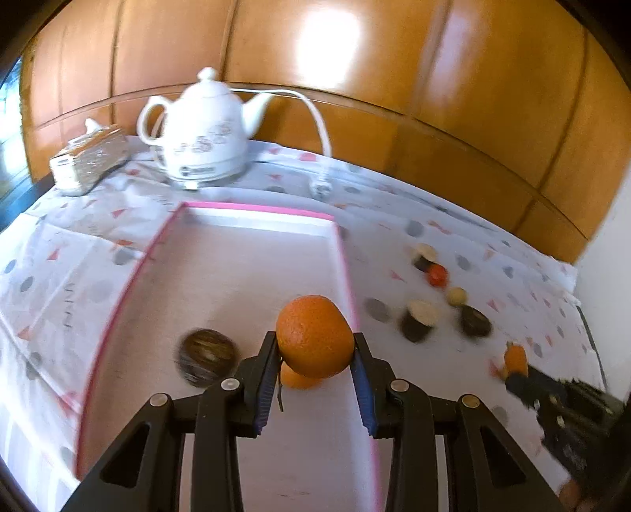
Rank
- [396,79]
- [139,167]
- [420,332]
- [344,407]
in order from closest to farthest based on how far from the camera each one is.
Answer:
1. [344,407]
2. [420,332]
3. [396,79]
4. [139,167]

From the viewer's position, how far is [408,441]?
0.170 feet

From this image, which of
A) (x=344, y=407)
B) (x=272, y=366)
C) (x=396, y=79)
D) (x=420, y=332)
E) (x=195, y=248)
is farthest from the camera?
(x=396, y=79)

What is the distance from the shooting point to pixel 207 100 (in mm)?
264

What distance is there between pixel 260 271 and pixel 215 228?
0.293 feet

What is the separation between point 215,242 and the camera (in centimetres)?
25.2

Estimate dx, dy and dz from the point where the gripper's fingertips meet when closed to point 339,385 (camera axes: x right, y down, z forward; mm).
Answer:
(20, 50, 39)

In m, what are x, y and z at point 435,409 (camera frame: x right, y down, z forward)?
(0.042, 0.047, 0.066)

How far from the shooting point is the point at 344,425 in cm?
14.7

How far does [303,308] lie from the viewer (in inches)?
4.41

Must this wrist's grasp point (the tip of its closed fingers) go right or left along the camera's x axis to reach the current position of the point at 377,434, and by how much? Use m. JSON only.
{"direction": "right", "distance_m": 0.021}

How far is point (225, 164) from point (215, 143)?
1.73 inches

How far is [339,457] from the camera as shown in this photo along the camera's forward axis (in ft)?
0.42

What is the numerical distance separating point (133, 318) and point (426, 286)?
1.049 feet

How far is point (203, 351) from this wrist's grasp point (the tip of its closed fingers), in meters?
0.07

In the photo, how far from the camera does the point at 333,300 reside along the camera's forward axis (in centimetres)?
22.7

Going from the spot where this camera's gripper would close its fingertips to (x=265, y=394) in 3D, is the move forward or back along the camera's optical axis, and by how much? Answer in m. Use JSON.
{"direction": "back", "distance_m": 0.051}

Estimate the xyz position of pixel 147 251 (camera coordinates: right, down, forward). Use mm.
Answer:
(-156, -21, 189)

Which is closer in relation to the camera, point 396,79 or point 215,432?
point 215,432

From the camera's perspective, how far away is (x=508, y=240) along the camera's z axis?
45.2 centimetres

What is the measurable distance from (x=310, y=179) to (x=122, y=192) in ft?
1.12

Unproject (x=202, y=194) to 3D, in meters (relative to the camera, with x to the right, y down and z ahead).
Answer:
(-0.167, -0.120, 0.325)

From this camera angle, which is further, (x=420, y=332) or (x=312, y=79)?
(x=312, y=79)

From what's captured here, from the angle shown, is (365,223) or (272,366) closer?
(272,366)

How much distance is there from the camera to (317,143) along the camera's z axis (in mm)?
438

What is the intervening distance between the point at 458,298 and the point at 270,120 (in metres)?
0.46
